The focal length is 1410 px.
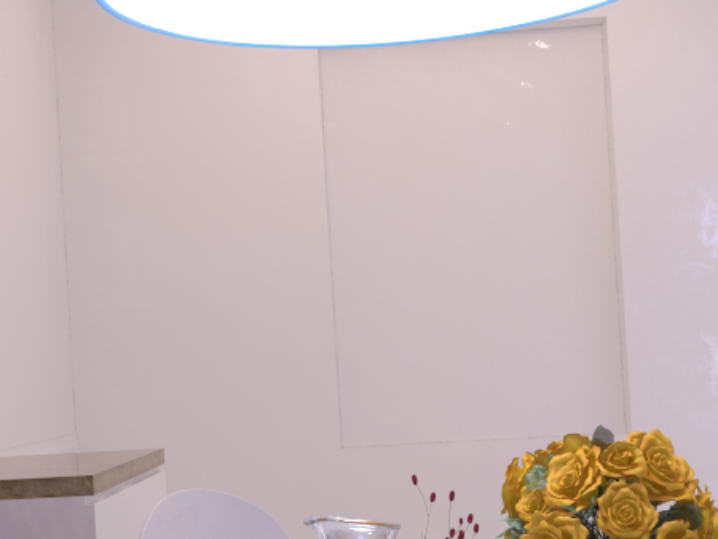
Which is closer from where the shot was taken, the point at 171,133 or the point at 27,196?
the point at 27,196

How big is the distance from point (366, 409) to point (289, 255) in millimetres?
755

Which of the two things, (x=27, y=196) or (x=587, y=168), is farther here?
(x=587, y=168)

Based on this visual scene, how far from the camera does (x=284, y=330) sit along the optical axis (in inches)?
241

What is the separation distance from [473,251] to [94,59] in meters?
1.86

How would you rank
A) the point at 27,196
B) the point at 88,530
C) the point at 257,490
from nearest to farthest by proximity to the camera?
the point at 88,530
the point at 27,196
the point at 257,490

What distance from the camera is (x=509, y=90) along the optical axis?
20.7ft

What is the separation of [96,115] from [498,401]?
2.16 metres

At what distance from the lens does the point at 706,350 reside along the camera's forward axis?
6080 millimetres

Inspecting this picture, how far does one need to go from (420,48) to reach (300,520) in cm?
213

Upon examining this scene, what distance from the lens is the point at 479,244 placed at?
6.26 metres

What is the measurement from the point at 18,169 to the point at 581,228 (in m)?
2.44

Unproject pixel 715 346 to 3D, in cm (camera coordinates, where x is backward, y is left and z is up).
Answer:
(-608, -150, -33)

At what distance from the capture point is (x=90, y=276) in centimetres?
614

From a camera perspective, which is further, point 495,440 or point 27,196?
point 495,440

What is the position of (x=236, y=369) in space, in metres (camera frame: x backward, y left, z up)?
(-6.10, 0.53, -0.43)

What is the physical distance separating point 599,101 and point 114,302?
2286mm

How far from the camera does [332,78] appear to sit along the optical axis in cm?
632

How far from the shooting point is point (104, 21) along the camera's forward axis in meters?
6.21

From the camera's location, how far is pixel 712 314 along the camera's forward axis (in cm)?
609

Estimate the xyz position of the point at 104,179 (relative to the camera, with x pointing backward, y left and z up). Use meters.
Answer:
(-6.17, 1.12, 0.40)

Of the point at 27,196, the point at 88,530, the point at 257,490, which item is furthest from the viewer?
the point at 257,490

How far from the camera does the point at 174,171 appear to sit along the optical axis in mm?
6163
